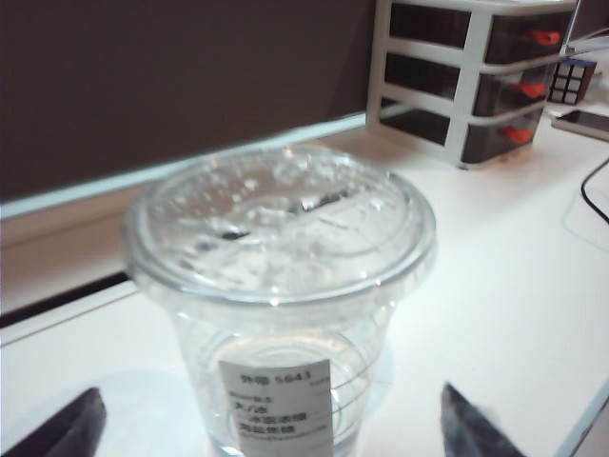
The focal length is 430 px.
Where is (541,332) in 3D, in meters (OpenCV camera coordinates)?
(0.137, 0.061, 0.259)

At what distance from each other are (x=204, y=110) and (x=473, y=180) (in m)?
0.274

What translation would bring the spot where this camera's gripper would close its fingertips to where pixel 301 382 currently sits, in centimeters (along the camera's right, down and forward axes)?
(0.6, 0.7, 3.3)

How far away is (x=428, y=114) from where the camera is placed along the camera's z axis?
1.532ft

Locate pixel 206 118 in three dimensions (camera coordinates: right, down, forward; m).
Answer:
(-0.103, -0.108, 0.419)

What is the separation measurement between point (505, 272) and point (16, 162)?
377 mm

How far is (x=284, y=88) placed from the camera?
1.496 feet

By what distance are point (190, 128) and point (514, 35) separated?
31.1cm

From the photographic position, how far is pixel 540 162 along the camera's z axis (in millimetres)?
478

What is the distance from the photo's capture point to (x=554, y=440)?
0.200m

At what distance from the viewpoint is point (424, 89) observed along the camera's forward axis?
0.462 meters

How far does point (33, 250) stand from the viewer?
31.6cm

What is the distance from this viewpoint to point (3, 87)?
0.308 meters

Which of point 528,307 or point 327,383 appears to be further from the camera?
point 528,307

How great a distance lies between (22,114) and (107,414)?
24.1cm

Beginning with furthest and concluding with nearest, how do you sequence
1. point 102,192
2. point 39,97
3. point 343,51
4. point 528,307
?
point 343,51 → point 102,192 → point 39,97 → point 528,307

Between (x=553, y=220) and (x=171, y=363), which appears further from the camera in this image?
(x=553, y=220)

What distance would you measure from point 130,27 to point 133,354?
254mm

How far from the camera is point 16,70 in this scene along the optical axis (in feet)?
1.012

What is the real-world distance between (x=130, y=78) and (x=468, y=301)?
314 mm

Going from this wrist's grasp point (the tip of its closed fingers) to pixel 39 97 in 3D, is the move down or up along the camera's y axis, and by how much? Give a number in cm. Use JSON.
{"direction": "up", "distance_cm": 13.7}

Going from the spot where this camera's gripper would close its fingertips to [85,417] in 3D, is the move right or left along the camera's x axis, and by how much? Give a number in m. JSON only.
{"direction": "left", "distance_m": 0.037}

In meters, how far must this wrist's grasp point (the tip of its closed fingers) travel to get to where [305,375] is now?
0.033

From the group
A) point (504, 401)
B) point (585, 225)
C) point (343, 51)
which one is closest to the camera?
point (504, 401)

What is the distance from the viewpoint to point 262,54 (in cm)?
42.3

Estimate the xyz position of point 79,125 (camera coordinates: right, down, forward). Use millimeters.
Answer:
(-189, -85, 352)

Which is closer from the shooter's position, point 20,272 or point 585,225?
point 20,272
